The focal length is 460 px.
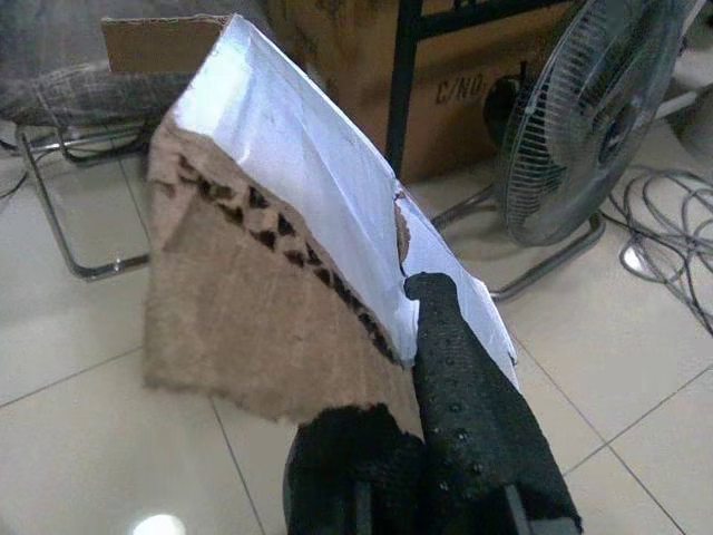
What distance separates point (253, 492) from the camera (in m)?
0.689

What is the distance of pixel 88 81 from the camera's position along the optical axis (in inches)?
24.27

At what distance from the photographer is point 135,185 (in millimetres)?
1014

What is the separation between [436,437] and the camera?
7.1 centimetres

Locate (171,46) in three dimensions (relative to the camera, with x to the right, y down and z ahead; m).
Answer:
(-0.051, -0.059, 0.121)

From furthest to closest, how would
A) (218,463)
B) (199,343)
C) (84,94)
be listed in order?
(218,463) > (84,94) > (199,343)

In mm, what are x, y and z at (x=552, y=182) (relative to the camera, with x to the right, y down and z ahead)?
(301, -133, 716)

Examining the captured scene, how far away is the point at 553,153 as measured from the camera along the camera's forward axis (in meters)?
0.661

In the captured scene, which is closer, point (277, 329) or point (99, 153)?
point (277, 329)

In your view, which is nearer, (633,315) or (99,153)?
(633,315)

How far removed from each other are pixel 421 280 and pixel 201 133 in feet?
0.166

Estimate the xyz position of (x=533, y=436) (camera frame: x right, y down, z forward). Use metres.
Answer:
(0.026, 0.026, 0.069)

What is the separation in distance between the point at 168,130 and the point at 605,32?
763mm

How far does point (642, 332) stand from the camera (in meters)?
0.885

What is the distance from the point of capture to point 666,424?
2.587 feet

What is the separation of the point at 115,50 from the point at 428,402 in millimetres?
126

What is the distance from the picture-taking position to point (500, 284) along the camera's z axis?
92.2 centimetres

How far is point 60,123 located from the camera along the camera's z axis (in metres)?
0.634

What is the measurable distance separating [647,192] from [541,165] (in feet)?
2.026

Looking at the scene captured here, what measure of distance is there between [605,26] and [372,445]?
2.493 feet

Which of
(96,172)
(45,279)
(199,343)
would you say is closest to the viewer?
(199,343)

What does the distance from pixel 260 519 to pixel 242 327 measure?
72.3 centimetres
